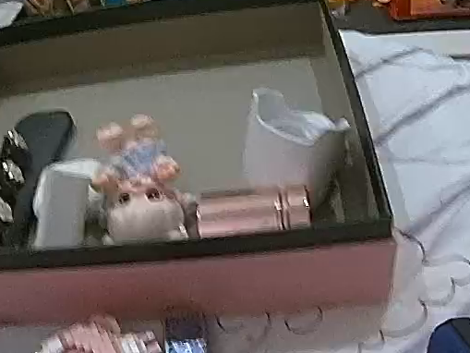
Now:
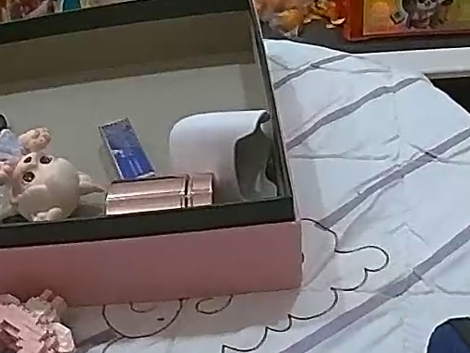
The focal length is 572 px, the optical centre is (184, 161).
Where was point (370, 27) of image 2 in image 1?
[418, 6]
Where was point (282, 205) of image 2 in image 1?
[381, 225]
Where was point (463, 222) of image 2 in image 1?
out of view
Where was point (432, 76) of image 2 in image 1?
out of view
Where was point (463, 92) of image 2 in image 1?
out of view
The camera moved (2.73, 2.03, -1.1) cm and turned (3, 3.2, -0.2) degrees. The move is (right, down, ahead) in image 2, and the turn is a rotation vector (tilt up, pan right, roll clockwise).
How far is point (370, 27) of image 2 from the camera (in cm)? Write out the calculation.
Match in image 1: (418, 6)
Lens distortion: too large to triangulate
Depth by eye ≈ 105.0 cm
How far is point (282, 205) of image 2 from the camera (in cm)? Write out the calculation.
Match in image 1: (381, 225)
Lens distortion: too large to triangulate
Depth by eye ≈ 24.2 cm
